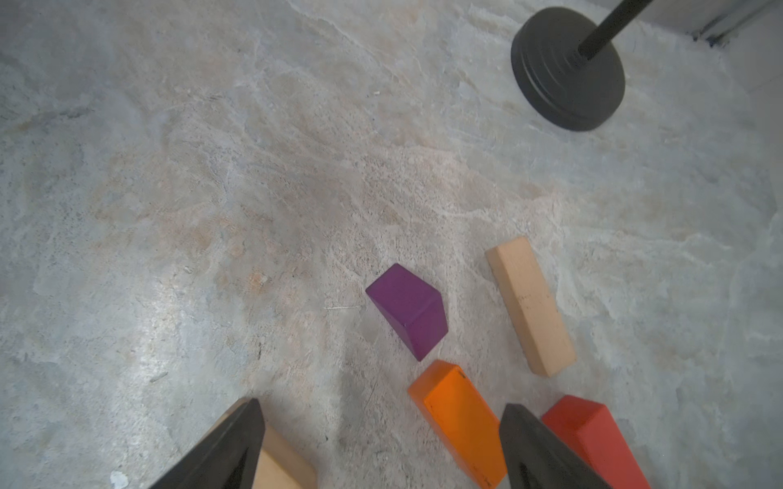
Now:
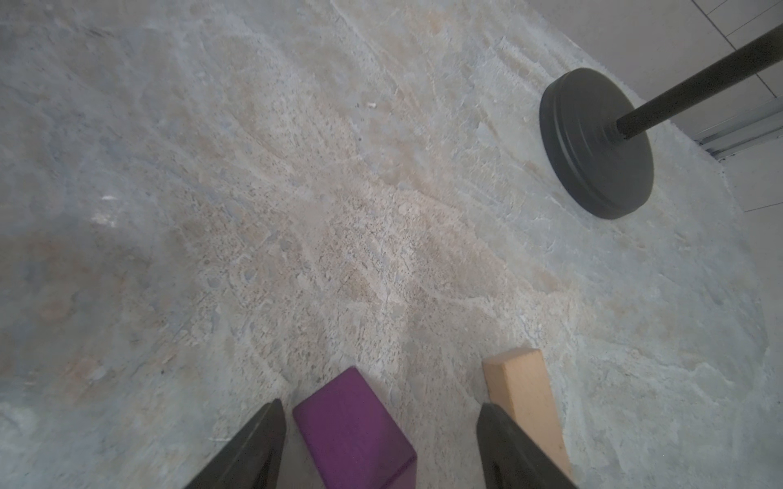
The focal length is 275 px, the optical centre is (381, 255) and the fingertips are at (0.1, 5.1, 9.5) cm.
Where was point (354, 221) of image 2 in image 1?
[380, 175]
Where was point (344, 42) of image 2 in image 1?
[350, 54]
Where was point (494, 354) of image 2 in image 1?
[493, 246]
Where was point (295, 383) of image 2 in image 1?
[363, 276]
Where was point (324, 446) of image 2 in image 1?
[386, 299]
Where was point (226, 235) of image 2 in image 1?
[307, 198]
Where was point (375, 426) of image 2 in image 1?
[414, 286]
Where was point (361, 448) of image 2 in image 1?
[408, 296]
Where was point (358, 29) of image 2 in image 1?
[357, 40]
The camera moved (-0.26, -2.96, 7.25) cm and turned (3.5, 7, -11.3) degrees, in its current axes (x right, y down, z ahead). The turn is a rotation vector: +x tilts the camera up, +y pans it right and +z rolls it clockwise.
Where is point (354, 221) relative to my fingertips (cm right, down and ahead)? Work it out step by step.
In image 1: (380, 175)
Lens distortion: small, but non-square pixels can throw off triangulation
Estimated depth ≈ 14.0 cm
Right of the camera = (x − centre x) × depth ÷ focal length = (354 − 381) × 14.0 ÷ 275 = -1.4 cm
Down from the camera = (y − centre y) × depth ÷ focal length = (221 − 255) × 14.0 ÷ 275 = -1.7 cm
From the fingertips = (right, down, depth) − fingertips = (-1.4, -1.7, 14.0) − (0.1, 5.1, 9.5) = (-1.5, -6.8, 4.5) cm
Would closing now pinch that exact spot? no
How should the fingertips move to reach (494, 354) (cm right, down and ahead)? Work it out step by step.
In image 1: (493, 246)
Lens distortion: small, but non-square pixels can throw off triangulation
Estimated depth ≈ 15.2 cm
Right of the camera ≈ 6.2 cm
Down from the camera ≈ 5.1 cm
From the fingertips = (right, down, depth) − fingertips = (6.2, 5.1, 15.2) − (0.1, 5.1, 9.5) = (6.1, 0.0, 5.7) cm
Would closing now pinch that exact spot? no
